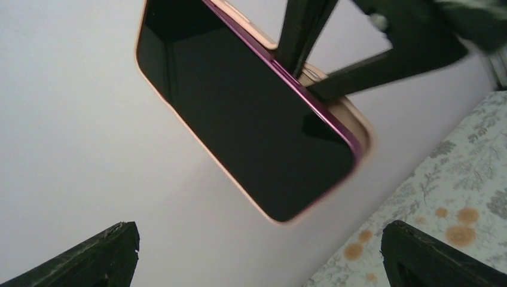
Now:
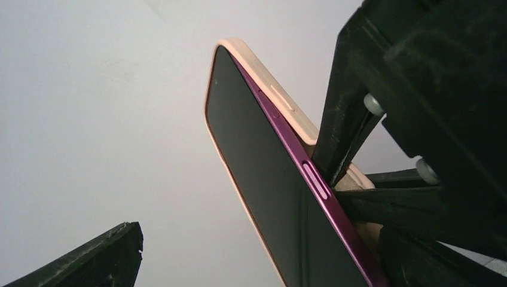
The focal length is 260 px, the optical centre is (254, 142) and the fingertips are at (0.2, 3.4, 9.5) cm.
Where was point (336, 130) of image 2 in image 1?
[299, 16]
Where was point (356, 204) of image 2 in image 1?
[315, 88]
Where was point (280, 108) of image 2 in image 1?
[238, 20]
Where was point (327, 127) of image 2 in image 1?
[290, 18]
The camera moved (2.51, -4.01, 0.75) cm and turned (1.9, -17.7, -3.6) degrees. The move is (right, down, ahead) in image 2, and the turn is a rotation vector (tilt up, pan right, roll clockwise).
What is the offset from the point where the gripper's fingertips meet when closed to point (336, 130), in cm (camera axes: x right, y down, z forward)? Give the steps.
Match in image 1: (299, 16)
Lens distortion: small
With the camera's turn undone = (299, 16) rotated by (-1.9, 17.7, 3.6) degrees = (397, 19)
Parallax in y = 19 − 130 = -111 px
Pixels from centre = 19 − 142 = -123 px
Depth = (focal length × move down − pixels from centre × move ahead) ÷ parallax = (260 × (-4.01) − (-123) × 0.75) ÷ (-111) = (-1042.6 − (-92.25)) ÷ (-111) = -950.35 ÷ (-111) = 8.6 cm
Right of the camera = (x − centre x) × depth ÷ focal length = (336 − 254) × 8.6 ÷ 260 = 2.7 cm
Down from the camera = (y − centre y) × depth ÷ focal length = (130 − 142) × 8.6 ÷ 260 = -0.4 cm
From the fingertips = (right, down, depth) − fingertips = (2.7, -0.4, 8.6) − (0.2, 3.4, 9.5) = (2.5, -3.8, -0.9) cm
Between the fingers? no
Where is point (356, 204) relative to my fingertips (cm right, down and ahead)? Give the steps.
Match in image 1: (315, 88)
Lens distortion: small
With the camera's turn undone = (315, 88) rotated by (-1.9, 17.7, 3.6) degrees = (412, 97)
Parallax in y = 97 − 204 = -107 px
Pixels from centre = 97 − 142 = -45 px
Depth = (focal length × move down − pixels from centre × move ahead) ÷ parallax = (260 × (-4.01) − (-45) × 0.75) ÷ (-107) = (-1042.6 − (-33.75)) ÷ (-107) = -1008.85 ÷ (-107) = 9.4 cm
Right of the camera = (x − centre x) × depth ÷ focal length = (356 − 254) × 9.4 ÷ 260 = 3.7 cm
Down from the camera = (y − centre y) × depth ÷ focal length = (204 − 142) × 9.4 ÷ 260 = 2.2 cm
From the fingertips = (right, down, depth) − fingertips = (3.7, 2.2, 9.4) − (0.2, 3.4, 9.5) = (3.5, -1.2, -0.1) cm
Between the fingers? maybe
